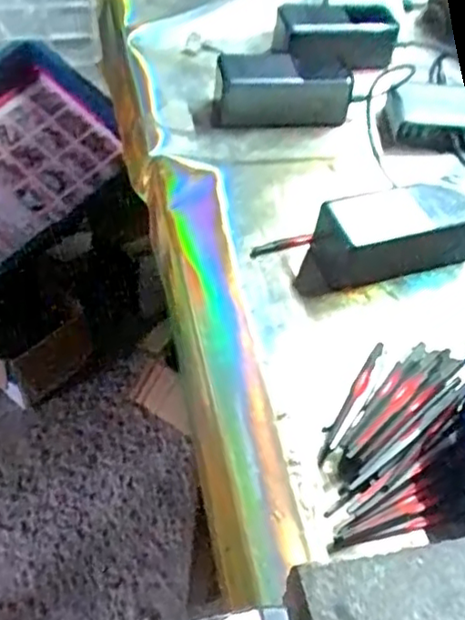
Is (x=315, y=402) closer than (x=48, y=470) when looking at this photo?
Yes

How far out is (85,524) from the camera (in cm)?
92.1

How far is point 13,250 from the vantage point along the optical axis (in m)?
0.997

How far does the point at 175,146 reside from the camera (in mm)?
626

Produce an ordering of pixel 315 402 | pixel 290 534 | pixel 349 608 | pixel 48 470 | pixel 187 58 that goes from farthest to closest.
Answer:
pixel 48 470, pixel 187 58, pixel 315 402, pixel 290 534, pixel 349 608

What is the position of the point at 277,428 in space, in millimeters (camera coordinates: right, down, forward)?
(29, 78, 430)

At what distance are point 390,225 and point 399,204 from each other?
22 millimetres

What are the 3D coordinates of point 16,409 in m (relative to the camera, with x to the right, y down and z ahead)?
(-0.330, 0.153, 1.018)

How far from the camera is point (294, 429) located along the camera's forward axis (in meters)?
0.434

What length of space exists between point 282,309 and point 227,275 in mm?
56

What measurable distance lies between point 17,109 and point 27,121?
24mm

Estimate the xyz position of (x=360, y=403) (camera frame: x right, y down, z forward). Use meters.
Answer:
(0.086, 0.062, 0.438)

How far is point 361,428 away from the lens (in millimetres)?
415

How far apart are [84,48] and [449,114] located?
108.0 centimetres

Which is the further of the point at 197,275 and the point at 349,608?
the point at 197,275

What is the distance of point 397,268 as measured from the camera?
0.516 m

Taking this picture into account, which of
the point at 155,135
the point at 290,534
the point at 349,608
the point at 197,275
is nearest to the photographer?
the point at 349,608

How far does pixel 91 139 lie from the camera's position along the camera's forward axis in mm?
1103

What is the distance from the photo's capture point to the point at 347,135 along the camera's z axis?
676mm

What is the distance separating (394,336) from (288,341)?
0.082 metres

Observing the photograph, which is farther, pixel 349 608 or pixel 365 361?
pixel 365 361

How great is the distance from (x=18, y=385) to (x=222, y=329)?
2.086 feet

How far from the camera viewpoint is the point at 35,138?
1.057 meters
